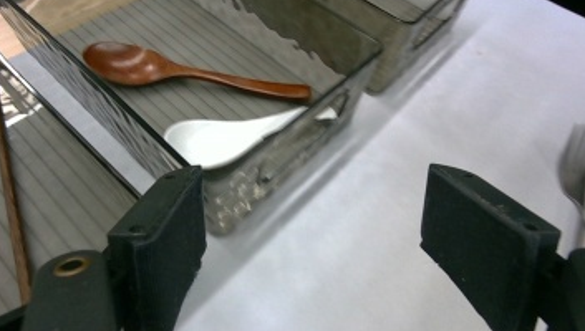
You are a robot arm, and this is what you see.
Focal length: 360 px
what's the real distance point (10, 96) to point (471, 214)
Measure in centimetres. Digits only.
=> 32.3
How far away from the viewer does point (211, 225) sit (centimetres)? Digits only.
=> 22.3
Which has more distance from the camera: point (10, 96) or point (252, 159)?
=> point (10, 96)
What distance separates point (410, 111) from the camera (centimetres)? Digits only.
=> 31.4
What distance is there between point (211, 225) and point (464, 68) (centimetres)? Digits only.
=> 28.7
What's the distance to point (464, 68) from the camera position (centimetres)? Digits only.
=> 35.3
Point (193, 310) is further than point (471, 214) by how much (centimetres)? Digits only.
=> 12.6
